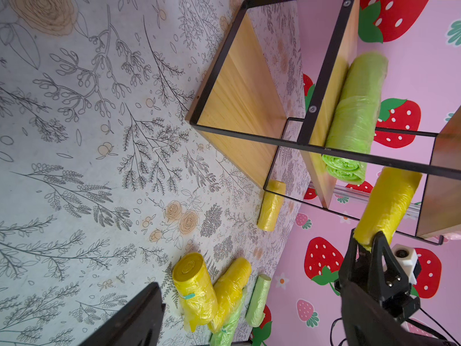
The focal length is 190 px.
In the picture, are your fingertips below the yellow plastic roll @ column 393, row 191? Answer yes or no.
Yes.

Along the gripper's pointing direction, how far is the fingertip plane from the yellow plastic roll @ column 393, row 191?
0.189 m ahead.

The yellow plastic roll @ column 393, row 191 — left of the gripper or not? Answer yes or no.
No.

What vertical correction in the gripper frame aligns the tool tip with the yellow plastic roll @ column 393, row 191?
Shift 0.058 m down.

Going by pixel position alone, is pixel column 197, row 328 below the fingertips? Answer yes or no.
Yes.

